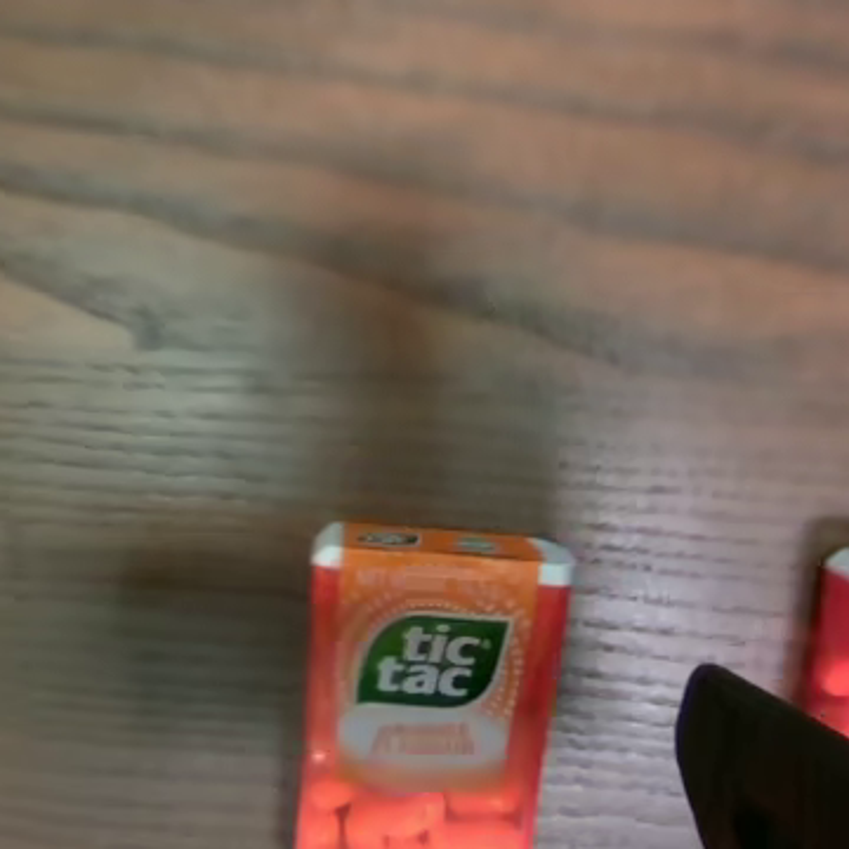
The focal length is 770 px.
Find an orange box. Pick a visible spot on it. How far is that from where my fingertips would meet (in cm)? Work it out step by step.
Where the fingertips would meet: at (315, 709), depth ≈ 9.6 cm
Orange box: at (437, 633), depth ≈ 11.2 cm
Forward = object depth - fingertip depth = 11.2 - 9.6 = 1.6 cm
Right of the fingertips ≈ 1.8 cm
Down from the fingertips ≈ -0.6 cm
Total distance = √(forward² + right² + down²) = √(1.6² + 1.8² + (-0.6)²) = 2.5 cm
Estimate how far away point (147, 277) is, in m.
0.12
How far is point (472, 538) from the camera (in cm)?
12.2
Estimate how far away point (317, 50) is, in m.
0.12
